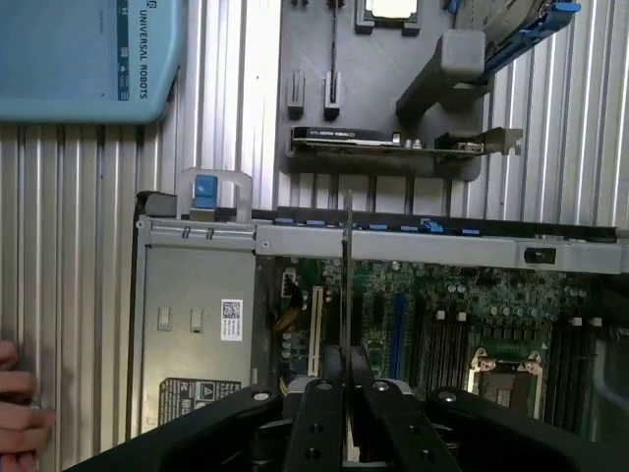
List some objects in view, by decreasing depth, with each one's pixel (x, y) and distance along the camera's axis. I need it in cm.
green motherboard: [523, 340]; 38.8 cm
open computer chassis: [525, 318]; 38.7 cm
light blue teach pendant: [62, 61]; 35.5 cm

